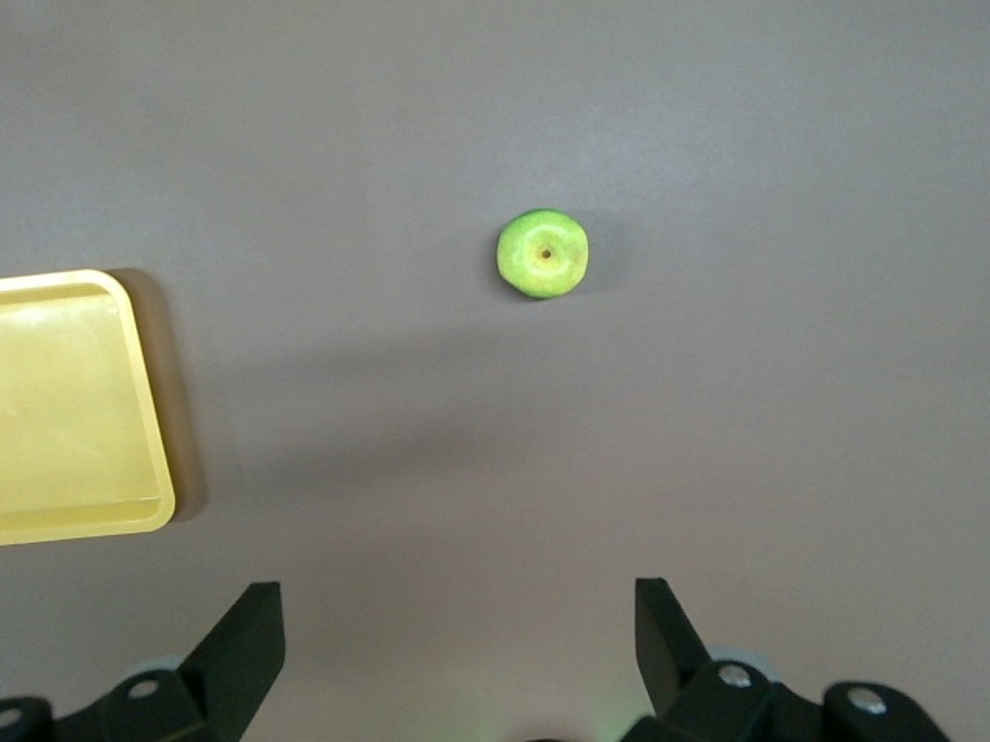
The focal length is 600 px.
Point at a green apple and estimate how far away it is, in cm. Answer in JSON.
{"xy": [542, 255], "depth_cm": 50.5}
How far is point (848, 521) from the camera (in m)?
0.61
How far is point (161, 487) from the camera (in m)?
0.59
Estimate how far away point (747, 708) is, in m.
0.10
